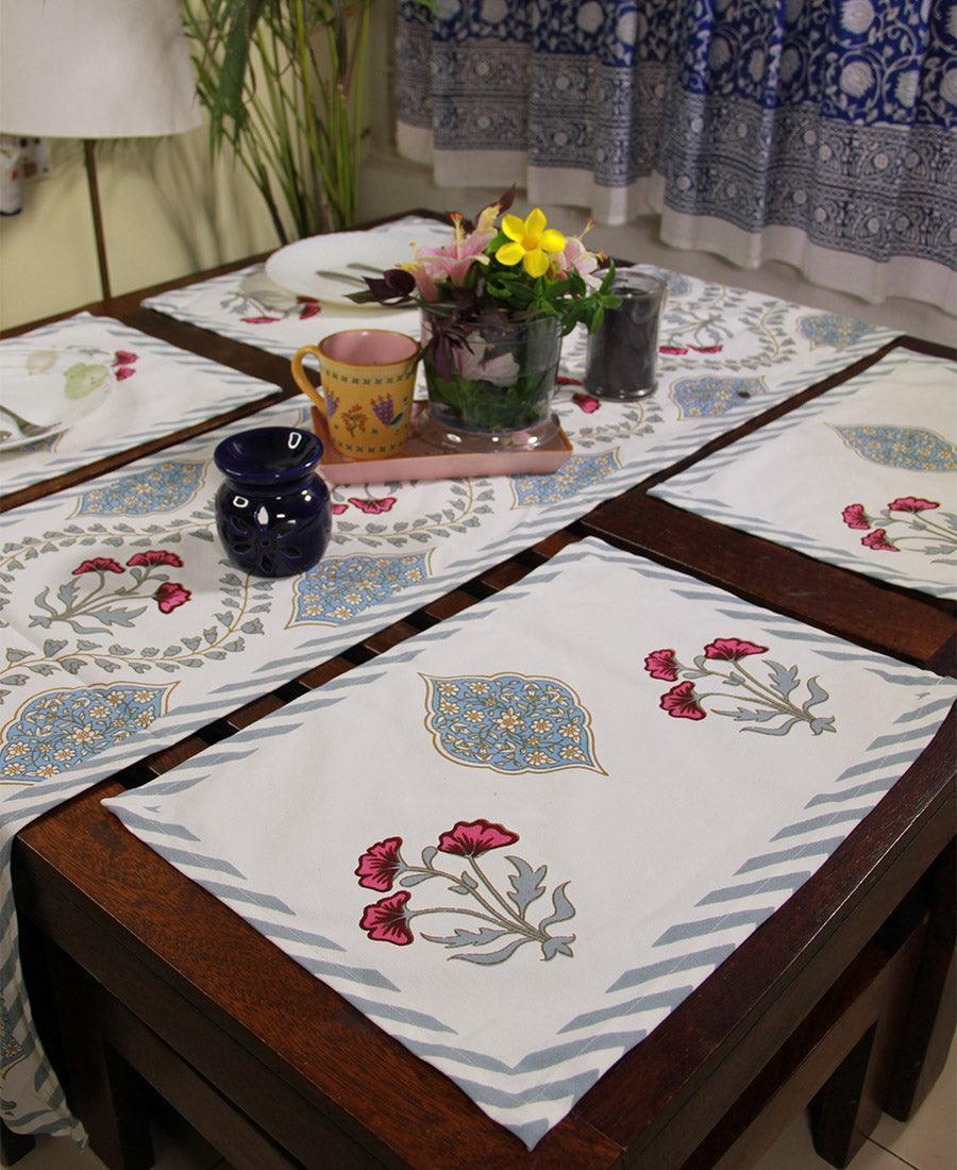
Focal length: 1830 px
I'm curious how wide the glass vase at (490, 382) is. Answer in m. Digits only.
=> 0.10
Let's figure out how wide the yellow ceramic mug is. Answer in m. Digits only.
=> 0.09
Does the flower bouquet stretch wider than 0.09 m?
=> Yes.
